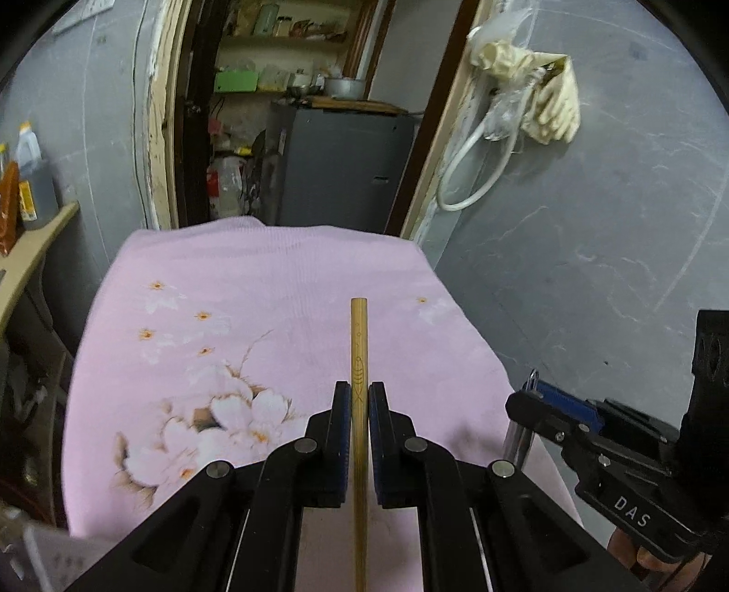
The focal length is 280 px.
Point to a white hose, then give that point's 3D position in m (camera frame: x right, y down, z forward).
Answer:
(497, 174), at (0.342, -0.319, 0.629)

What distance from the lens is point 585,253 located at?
0.474m

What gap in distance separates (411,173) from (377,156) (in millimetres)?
276

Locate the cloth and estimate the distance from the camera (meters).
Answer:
(253, 283), 0.310 meters

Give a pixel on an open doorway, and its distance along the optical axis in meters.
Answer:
(294, 112), 0.792 meters

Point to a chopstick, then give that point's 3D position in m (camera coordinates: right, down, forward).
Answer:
[358,346], at (-0.002, 0.022, 0.121)

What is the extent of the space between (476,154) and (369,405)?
31.37 inches

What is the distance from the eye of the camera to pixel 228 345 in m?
0.246

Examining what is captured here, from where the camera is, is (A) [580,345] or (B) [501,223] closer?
(A) [580,345]

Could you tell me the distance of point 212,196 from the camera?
1.280m

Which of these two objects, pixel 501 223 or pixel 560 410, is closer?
pixel 560 410

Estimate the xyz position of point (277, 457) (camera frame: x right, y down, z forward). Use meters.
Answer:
(-0.026, 0.047, 0.070)

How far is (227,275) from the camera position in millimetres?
305

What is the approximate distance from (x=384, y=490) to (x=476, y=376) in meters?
0.269

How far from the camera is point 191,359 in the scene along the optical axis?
223mm

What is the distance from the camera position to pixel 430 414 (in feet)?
0.822

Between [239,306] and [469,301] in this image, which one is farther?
[469,301]

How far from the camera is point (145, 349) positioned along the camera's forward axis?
0.211 m

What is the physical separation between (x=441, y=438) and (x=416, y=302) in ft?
0.596

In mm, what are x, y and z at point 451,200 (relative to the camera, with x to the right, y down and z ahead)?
(258, -287, 780)

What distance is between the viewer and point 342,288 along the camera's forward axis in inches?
13.64
